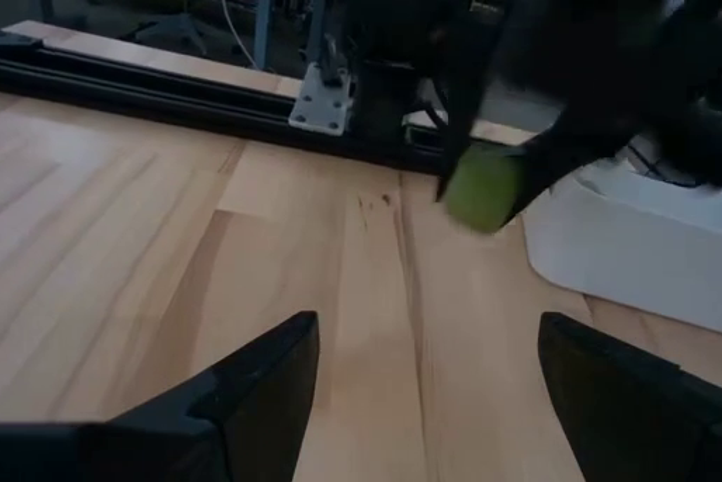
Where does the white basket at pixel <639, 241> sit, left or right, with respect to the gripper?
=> Right.
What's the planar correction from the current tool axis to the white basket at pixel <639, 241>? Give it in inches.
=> 6.1 inches to the right, then 1.6 inches down.
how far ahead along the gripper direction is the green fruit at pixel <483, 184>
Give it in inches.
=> 5.7 inches.
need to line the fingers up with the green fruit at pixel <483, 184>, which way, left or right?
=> Right.
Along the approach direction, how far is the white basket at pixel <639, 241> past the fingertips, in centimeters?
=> 19.8 centimeters.
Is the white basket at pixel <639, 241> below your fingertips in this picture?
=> No.
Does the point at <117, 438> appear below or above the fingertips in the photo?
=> Below.
